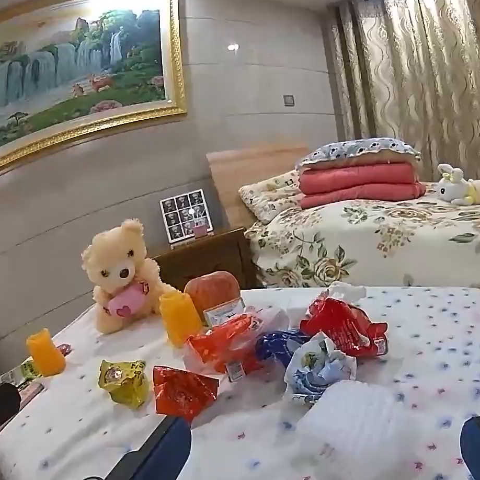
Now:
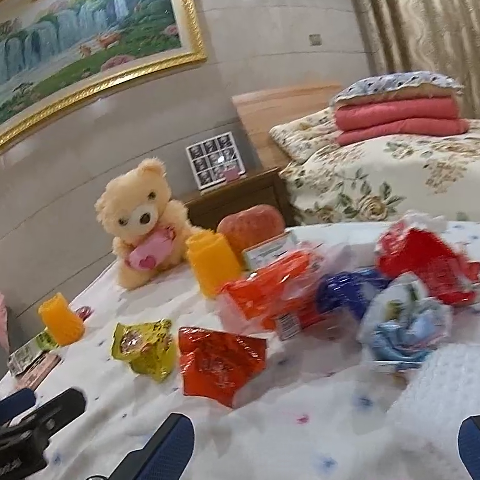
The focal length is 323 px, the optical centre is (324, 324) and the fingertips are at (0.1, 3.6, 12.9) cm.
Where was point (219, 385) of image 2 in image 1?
[182, 411]
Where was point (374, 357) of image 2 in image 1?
[292, 392]
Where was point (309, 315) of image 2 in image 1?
[251, 363]
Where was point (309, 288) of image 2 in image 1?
[250, 343]
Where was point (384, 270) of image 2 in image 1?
[304, 330]
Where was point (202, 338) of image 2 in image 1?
[170, 374]
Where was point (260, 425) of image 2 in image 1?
[209, 440]
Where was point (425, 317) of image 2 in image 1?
[333, 365]
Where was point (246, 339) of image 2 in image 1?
[202, 378]
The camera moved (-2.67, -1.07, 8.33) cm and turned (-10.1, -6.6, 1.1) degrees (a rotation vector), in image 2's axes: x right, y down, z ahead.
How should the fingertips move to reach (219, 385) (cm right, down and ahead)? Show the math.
In image 1: (182, 411)
Lens distortion: too large to triangulate
Estimated depth ≈ 21.6 cm
Right of the camera ≈ -7.4 cm
Down from the camera ≈ 4.4 cm
Offset = (right, down, depth) - fingertips = (-7.4, 4.4, 21.6) - (0.1, 3.6, 12.9) = (-7.5, 0.8, 8.7) cm
If I closed now, would that point be between the fingertips? no
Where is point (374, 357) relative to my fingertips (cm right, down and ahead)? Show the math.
In image 1: (292, 392)
Lens distortion: small
Corrected for the turn = (292, 392) rotated by (10.1, 6.6, -1.1) degrees = (330, 334)
Disparity in x = 330 - 374 = -44 px
Pixels from centre = 330 - 324 = 6 px
Depth = (focal length * move right - pixels from centre * move ahead) / disparity = (323 * (-2.67) - 6 * 8.33) / (-44) = (-862.41 - 49.98) / (-44) = -912.39 / (-44) = 20.7 cm
Right of the camera = (x - centre x) * depth / focal length = (374 - 324) * 20.7 / 323 = 3.2 cm
Down from the camera = (y - centre y) * depth / focal length = (357 - 324) * 20.7 / 323 = 2.1 cm
Offset = (right, down, depth) - fingertips = (3.2, 2.1, 20.7) - (0.1, 3.6, 12.9) = (3.1, -1.5, 7.8) cm
If I closed now, would that point be between the fingertips? no
